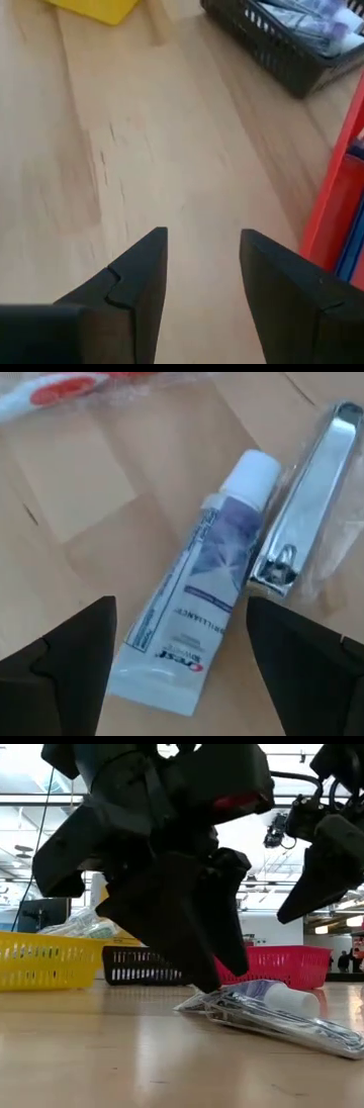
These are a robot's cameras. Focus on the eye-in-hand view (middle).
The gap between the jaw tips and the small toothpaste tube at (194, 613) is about 0.6 cm.
